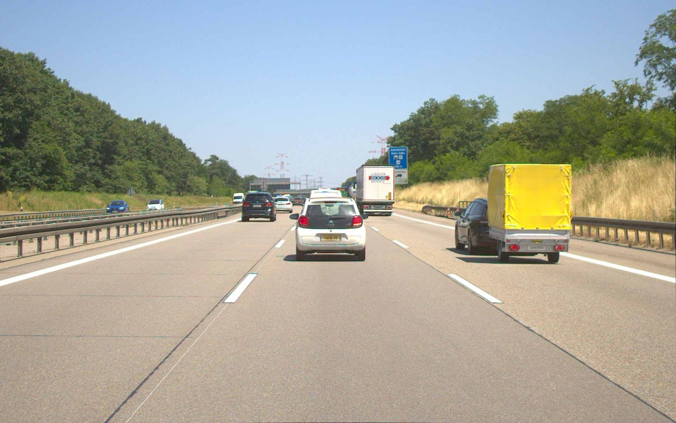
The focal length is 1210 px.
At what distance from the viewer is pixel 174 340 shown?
41.6 feet

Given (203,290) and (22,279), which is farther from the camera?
(22,279)

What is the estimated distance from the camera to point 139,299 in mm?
17640

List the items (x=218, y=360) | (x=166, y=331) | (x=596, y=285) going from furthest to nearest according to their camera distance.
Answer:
(x=596, y=285) > (x=166, y=331) > (x=218, y=360)

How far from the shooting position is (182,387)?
9.62 meters

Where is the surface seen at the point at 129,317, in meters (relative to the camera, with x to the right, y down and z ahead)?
(-2.56, 1.35, 14.96)

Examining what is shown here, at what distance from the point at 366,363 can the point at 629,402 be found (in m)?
2.80

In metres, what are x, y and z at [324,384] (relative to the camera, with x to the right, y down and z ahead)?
(-0.10, 1.43, 9.80)

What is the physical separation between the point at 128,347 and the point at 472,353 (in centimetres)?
343

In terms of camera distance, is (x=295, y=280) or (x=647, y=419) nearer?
(x=647, y=419)

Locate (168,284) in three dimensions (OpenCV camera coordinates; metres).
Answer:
(-2.79, 1.29, 20.12)

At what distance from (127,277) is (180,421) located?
45.7 ft

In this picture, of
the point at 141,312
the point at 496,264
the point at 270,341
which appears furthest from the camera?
the point at 496,264

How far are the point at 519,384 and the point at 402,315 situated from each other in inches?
221

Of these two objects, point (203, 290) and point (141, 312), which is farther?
point (203, 290)

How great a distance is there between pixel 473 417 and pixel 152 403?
2.42m

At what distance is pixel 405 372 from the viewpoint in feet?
34.5

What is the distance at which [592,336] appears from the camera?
525 inches

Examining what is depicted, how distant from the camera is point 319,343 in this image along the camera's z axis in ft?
41.0

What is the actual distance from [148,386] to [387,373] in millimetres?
2098

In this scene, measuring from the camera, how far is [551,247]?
2570cm

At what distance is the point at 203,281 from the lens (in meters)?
21.3

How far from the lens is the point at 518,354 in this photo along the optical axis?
11.8 meters
